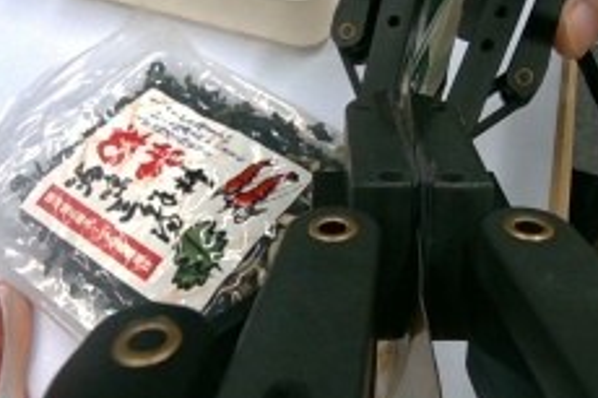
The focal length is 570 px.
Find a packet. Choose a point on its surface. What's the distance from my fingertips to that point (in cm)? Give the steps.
Where the fingertips would meet: at (383, 142), depth ~ 10.8 cm
Packet: at (118, 199), depth ~ 29.2 cm
Ahead = object depth - fingertip depth = 29.2 - 10.8 = 18.4 cm
Right of the fingertips ~ -13.0 cm
Down from the fingertips ~ 2.1 cm
Distance = sqrt(ahead**2 + right**2 + down**2) = sqrt(18.4**2 + (-13.0)**2 + 2.1**2) = 22.6 cm
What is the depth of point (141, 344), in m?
0.061
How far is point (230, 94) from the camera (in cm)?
34.4
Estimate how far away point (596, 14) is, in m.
0.159
